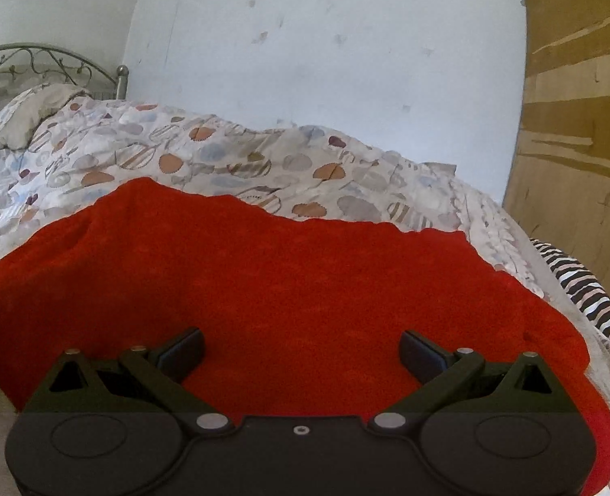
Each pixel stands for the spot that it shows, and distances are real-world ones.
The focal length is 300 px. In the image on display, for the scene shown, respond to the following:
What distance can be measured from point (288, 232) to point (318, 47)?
1.437 m

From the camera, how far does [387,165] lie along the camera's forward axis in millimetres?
640

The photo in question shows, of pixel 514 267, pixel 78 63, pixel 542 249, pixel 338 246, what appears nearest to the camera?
pixel 338 246

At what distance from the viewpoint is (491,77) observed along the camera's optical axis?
1.149 metres

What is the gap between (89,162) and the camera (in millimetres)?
456

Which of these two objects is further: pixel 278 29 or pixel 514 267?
pixel 278 29

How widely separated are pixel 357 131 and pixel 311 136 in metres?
0.836

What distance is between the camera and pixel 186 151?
56.7cm

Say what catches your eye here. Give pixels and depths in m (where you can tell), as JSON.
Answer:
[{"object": "red garment", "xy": [277, 281]}, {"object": "pillow", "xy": [34, 112]}, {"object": "quilt", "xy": [216, 159], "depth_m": 0.576}]

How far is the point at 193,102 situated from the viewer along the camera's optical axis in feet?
4.914

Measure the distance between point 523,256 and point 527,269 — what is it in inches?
2.54

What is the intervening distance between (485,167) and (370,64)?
77.4cm

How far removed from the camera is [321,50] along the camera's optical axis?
4.246 ft

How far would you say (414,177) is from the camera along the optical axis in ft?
2.080

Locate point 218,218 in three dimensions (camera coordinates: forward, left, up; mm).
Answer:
(267, 79, 27)

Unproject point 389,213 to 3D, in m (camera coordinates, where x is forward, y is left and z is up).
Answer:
(0.467, -0.133, 0.055)

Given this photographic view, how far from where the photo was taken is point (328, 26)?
4.074 ft

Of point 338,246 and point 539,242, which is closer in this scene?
point 338,246
